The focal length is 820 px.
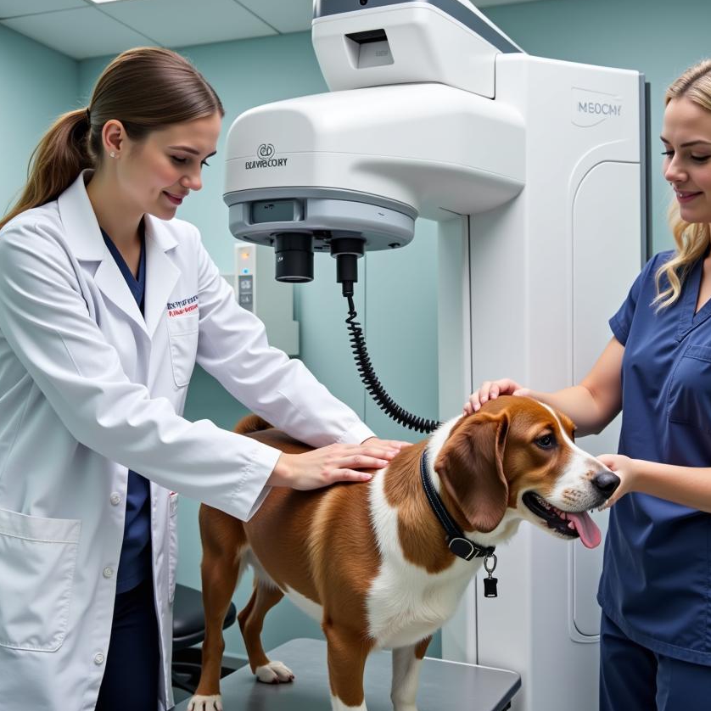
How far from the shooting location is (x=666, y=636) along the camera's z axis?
45.9 inches

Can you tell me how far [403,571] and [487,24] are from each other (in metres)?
0.97

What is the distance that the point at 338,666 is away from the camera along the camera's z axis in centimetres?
106

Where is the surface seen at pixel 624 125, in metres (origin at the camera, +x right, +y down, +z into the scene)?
(0.49, -0.42, 1.49)

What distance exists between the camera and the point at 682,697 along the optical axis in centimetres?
113

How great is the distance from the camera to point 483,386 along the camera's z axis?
4.05 ft

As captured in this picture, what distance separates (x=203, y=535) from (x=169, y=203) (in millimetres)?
516

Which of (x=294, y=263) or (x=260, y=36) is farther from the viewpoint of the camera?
(x=260, y=36)

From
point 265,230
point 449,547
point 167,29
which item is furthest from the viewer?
point 167,29

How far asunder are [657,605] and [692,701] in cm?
13

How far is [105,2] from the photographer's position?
273cm

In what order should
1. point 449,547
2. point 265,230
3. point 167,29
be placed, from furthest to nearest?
point 167,29, point 265,230, point 449,547

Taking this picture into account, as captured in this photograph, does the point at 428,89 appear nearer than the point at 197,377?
Yes

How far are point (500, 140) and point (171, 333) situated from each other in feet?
2.01

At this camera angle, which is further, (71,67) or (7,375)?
(71,67)

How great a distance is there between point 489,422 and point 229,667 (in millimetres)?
2358

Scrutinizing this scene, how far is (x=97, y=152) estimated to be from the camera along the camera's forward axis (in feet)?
4.11

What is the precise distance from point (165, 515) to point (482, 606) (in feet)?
1.86

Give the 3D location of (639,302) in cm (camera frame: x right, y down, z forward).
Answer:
(47, -9, 134)

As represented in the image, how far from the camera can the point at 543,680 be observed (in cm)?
140

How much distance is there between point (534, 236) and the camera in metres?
1.40

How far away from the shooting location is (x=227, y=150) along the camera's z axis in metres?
1.29

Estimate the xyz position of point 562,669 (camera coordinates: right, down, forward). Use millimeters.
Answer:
(364, 550, 1428)
